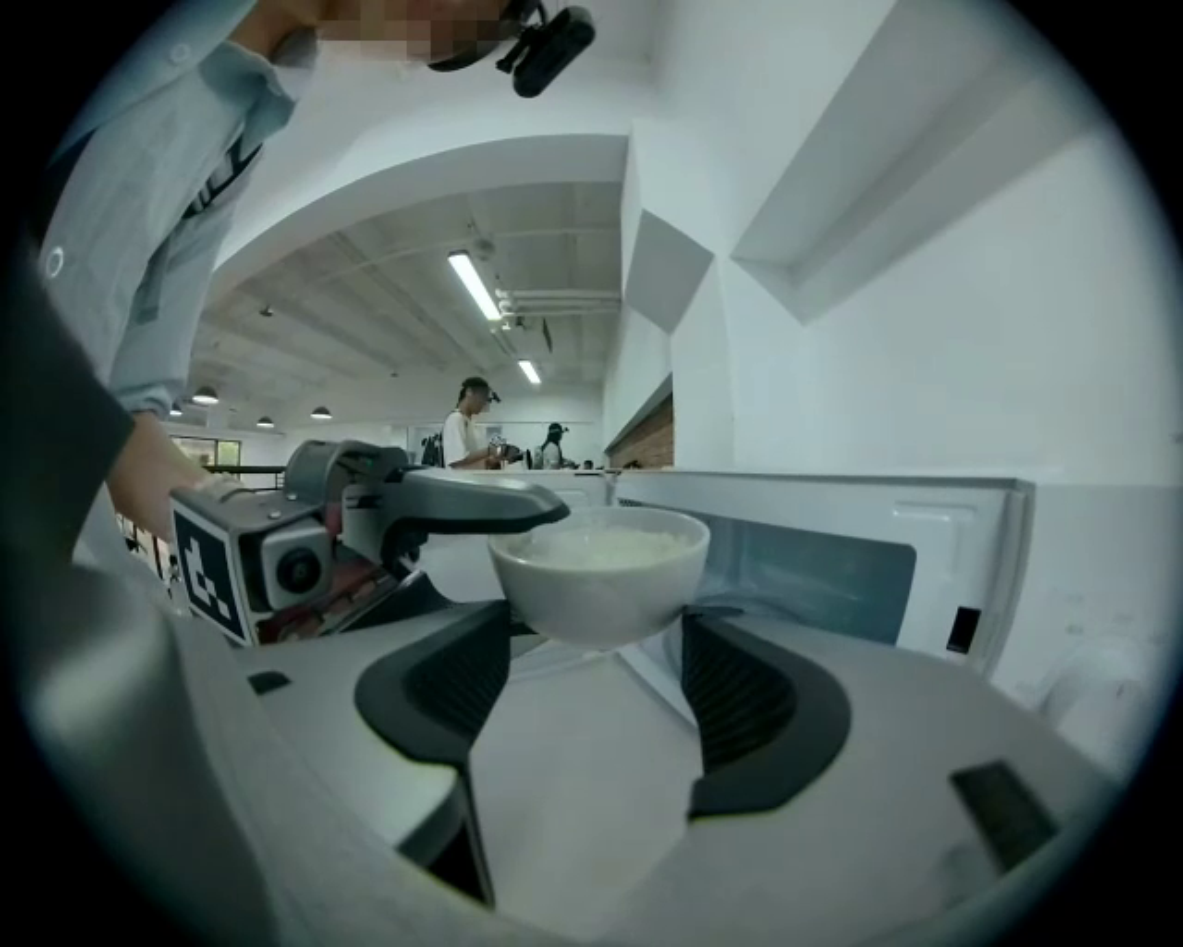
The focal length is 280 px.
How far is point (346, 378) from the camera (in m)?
4.130
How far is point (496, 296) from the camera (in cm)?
248.6
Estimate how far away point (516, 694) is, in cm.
25.9
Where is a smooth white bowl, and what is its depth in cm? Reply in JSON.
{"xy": [605, 609], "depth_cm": 8.3}
